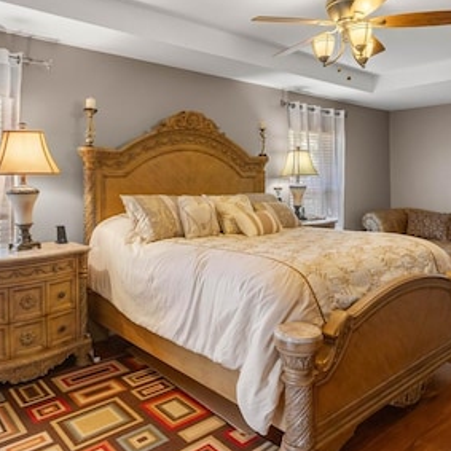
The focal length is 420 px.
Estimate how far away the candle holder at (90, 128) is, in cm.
332.7
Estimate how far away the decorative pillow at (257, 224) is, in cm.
327.1
